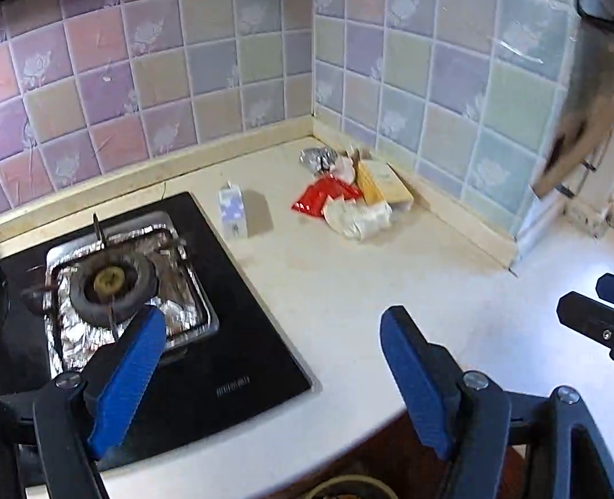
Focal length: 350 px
The camera's distance to the spot at pixel (187, 165) is greater than its distance to the spot at pixel (552, 64) by 14 inches.
The distance between the camera and the spot at pixel (456, 177) comes out to 20 inches.
Measured point to point, the spot at pixel (554, 182) and the spot at pixel (559, 104) are 4 inches apart.
Out of the spot at pixel (345, 55) and the spot at pixel (554, 182), closest to the camera is the spot at pixel (554, 182).
